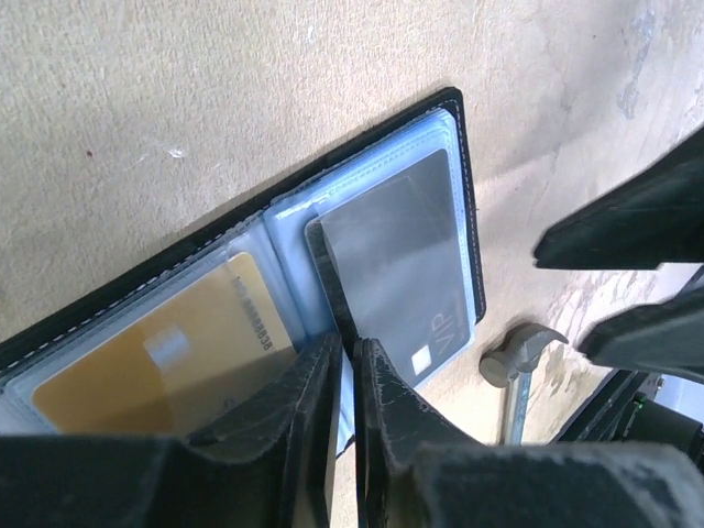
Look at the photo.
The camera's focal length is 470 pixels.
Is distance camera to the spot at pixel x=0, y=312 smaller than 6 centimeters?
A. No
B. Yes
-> A. No
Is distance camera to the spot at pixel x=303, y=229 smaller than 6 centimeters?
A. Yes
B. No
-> B. No
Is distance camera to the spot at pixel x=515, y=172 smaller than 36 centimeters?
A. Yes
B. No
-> A. Yes
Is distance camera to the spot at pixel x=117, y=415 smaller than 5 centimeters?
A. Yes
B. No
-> B. No
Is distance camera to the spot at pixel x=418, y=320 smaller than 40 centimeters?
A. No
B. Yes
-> B. Yes
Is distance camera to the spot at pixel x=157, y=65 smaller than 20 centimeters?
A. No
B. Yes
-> B. Yes
